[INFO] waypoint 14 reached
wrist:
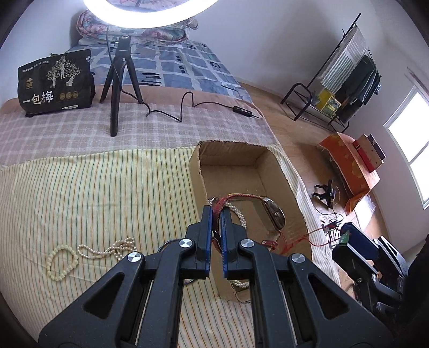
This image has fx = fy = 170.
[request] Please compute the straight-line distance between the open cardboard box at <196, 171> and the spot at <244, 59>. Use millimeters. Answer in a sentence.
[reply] The Euclidean distance from the open cardboard box at <196, 171> to the spot at <244, 59> measures 1670 mm.
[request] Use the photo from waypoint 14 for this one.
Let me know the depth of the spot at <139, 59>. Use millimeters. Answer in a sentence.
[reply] The camera sees the spot at <139, 59> at a depth of 562 mm.
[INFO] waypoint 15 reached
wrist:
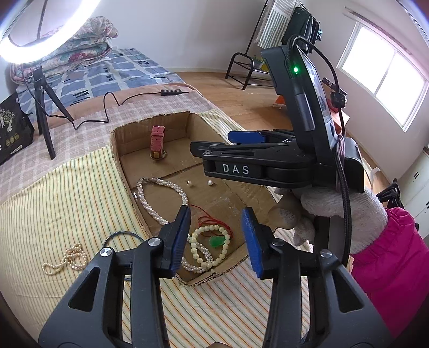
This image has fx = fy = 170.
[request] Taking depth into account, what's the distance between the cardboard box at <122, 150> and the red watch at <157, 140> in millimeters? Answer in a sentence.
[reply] In the real scene, the cardboard box at <122, 150> and the red watch at <157, 140> are separated by 78 mm, point to point.
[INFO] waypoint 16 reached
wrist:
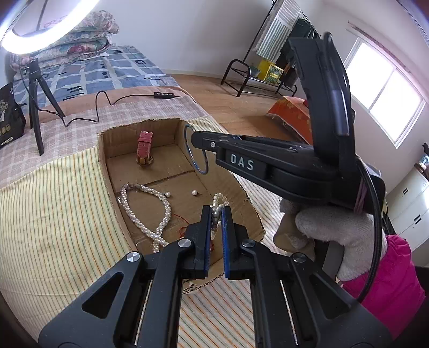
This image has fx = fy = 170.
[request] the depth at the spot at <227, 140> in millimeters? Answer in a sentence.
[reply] The spot at <227, 140> has a depth from the camera of 122 mm.
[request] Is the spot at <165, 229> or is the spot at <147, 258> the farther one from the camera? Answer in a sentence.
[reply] Comparing the spot at <147, 258> and the spot at <165, 229>, the more distant object is the spot at <165, 229>.
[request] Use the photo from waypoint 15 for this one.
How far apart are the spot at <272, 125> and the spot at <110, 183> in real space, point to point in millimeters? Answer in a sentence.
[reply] Between the spot at <272, 125> and the spot at <110, 183>, the distance is 1268 mm.
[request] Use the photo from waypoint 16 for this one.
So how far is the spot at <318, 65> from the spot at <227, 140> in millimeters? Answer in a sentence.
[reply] The distance of the spot at <318, 65> from the spot at <227, 140> is about 82 mm.
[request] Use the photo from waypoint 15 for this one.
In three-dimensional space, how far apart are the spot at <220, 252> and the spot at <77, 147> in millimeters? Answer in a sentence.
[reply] Going straight from the spot at <220, 252> to the spot at <77, 147> covers 341 mm.
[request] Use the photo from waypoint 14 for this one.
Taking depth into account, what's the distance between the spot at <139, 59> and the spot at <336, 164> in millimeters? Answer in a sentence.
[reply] The straight-line distance between the spot at <139, 59> and the spot at <336, 164> is 1747 mm.
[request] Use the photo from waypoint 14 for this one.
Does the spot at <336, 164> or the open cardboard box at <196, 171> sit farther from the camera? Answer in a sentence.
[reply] Ranking the spot at <336, 164> and the open cardboard box at <196, 171> by depth, the farther comes out as the spot at <336, 164>.
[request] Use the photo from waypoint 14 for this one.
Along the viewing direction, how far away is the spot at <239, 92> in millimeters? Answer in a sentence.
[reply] The distance between the lens and the spot at <239, 92> is 665 mm.
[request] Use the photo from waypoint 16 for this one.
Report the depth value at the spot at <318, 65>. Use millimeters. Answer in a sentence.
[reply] By my estimate, the spot at <318, 65> is 65 mm from the camera.
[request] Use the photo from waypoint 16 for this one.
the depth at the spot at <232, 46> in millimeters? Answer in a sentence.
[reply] Looking through the camera, the spot at <232, 46> is about 1643 mm away.
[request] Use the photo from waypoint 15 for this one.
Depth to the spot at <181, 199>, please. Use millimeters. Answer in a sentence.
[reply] Relative to the camera, the spot at <181, 199> sits at a depth of 251 mm.
